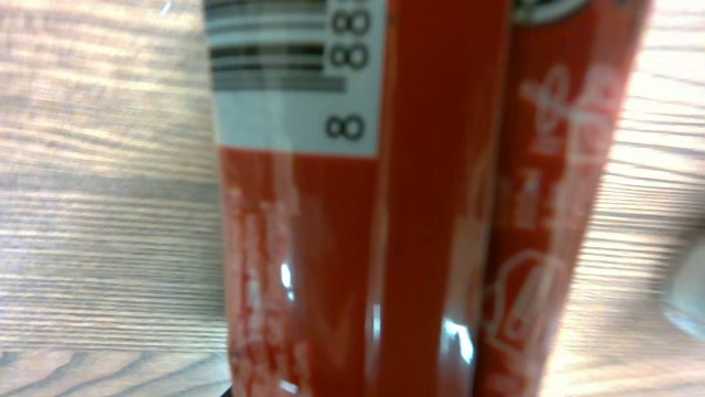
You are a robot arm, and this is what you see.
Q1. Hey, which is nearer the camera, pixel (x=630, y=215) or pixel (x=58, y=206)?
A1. pixel (x=58, y=206)

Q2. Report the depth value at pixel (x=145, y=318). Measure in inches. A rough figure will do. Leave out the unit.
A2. 7

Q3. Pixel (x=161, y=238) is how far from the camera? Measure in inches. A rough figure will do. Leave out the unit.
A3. 6

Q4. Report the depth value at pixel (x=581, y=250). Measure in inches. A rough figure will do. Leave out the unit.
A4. 7

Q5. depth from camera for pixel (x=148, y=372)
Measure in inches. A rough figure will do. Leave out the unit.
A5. 7

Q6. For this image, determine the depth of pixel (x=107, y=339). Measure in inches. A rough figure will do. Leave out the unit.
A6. 7

